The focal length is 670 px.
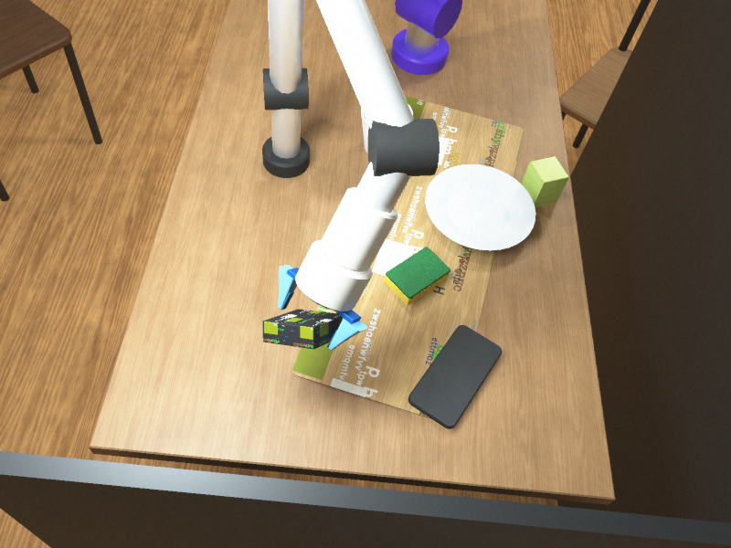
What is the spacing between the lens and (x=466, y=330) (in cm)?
103.4

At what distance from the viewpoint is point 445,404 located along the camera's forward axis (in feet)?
3.15

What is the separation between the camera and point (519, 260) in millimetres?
1132

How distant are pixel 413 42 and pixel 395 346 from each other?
0.66 metres

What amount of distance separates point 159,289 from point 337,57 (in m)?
0.64

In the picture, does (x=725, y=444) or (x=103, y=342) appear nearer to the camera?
(x=725, y=444)

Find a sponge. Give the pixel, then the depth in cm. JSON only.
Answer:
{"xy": [417, 275], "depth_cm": 106.3}

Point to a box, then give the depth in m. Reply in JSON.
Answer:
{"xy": [301, 328], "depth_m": 0.805}

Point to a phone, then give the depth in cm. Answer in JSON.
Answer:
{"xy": [455, 376], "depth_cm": 98.7}

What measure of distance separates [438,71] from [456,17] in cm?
11.3

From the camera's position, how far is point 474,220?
1165 millimetres

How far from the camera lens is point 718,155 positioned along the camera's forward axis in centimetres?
123.3

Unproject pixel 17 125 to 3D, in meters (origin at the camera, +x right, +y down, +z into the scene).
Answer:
(-1.274, -0.544, 2.472)

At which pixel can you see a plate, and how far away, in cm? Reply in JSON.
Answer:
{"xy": [480, 207], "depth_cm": 118.3}

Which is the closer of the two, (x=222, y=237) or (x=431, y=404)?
(x=431, y=404)

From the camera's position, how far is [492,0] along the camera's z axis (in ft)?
5.09

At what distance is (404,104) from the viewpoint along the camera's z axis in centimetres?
73.7

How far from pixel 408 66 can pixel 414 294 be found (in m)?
0.55

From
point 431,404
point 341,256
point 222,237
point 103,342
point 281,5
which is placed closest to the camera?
point 341,256

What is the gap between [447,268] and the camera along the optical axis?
1076mm

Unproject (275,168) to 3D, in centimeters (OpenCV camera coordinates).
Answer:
(-15.6, -18.3, 116.8)
